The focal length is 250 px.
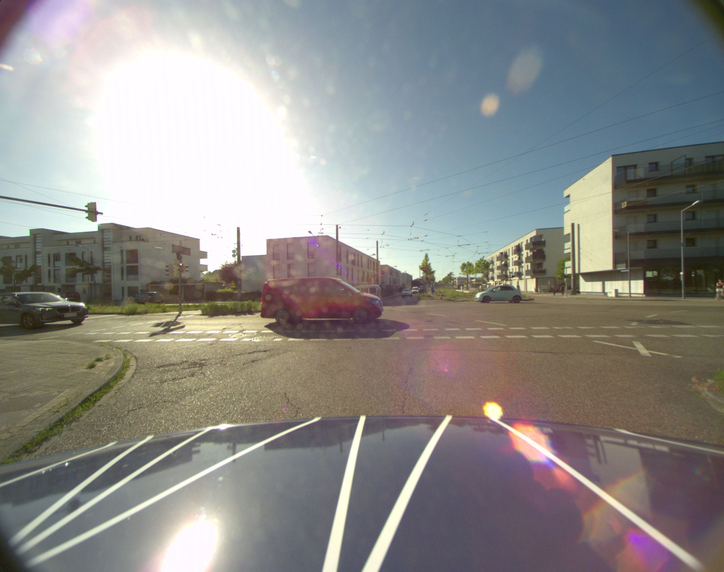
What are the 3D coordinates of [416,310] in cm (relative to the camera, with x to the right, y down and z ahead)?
(304, 125, 1458)

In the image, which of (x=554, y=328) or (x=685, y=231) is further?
(x=685, y=231)

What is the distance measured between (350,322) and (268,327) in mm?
3465

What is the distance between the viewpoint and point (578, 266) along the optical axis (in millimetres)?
36157

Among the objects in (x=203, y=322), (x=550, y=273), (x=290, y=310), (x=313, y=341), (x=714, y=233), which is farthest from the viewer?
(x=550, y=273)

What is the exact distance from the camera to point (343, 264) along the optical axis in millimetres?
41967

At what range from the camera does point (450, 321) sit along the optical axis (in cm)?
1041

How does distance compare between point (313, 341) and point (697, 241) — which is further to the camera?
point (697, 241)

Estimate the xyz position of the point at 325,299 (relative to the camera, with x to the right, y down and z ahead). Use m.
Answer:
(-1.51, 0.43, 10.22)

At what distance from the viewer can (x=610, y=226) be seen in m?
30.1

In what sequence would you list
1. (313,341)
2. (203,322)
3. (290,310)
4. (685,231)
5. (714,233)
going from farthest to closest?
(714,233) → (685,231) → (203,322) → (290,310) → (313,341)

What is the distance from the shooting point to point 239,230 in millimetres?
33983

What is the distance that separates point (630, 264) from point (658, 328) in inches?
1107

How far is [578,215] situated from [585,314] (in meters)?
35.0

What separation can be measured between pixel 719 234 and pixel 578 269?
39.5 feet

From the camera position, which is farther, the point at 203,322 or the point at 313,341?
the point at 203,322

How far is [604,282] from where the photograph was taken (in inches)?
1350

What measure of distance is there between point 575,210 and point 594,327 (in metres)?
39.6

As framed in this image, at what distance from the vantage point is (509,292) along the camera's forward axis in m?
20.8

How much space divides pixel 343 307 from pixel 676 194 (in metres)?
40.6

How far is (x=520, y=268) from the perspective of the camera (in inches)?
2563

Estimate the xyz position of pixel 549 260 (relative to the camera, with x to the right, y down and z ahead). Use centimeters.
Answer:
(3828, -578, 5223)

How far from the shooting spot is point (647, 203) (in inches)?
1067
